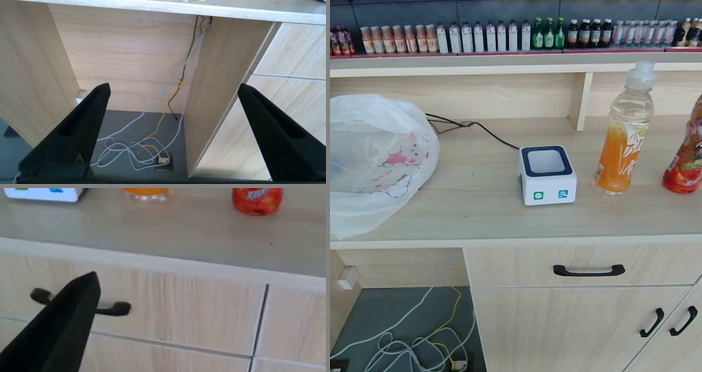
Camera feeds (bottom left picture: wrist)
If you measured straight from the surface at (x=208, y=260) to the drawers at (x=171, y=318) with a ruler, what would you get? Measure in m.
Approximately 0.101 m.
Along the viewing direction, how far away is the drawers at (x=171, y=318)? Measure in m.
Approximately 0.438 m.
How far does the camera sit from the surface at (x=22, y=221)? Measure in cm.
Approximately 45.2 cm.
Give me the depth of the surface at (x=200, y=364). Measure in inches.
Approximately 19.7 in.
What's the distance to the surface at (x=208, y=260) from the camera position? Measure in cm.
Approximately 37.6 cm.
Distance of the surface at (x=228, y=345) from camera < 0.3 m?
Nope.
